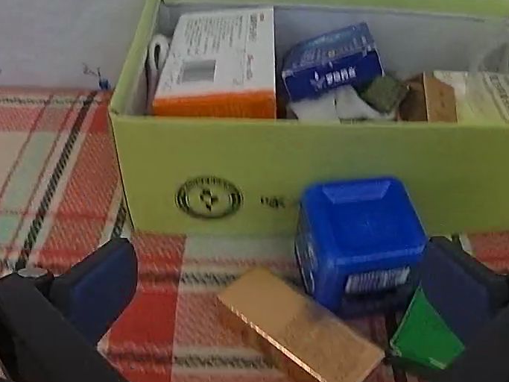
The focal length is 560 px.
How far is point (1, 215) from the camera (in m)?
0.31
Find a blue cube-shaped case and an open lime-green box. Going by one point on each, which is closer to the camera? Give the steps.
Blue cube-shaped case: at (360, 239), depth ≈ 25.2 cm
Open lime-green box: at (360, 172), depth ≈ 28.5 cm
Comparison: 25.2 < 28.5
Closer: blue cube-shaped case
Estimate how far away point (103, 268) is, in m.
0.12
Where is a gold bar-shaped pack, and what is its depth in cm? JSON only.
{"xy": [296, 329], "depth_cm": 24.8}
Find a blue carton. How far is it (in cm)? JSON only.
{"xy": [334, 60], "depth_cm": 31.4}
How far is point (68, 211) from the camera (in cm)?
32.0
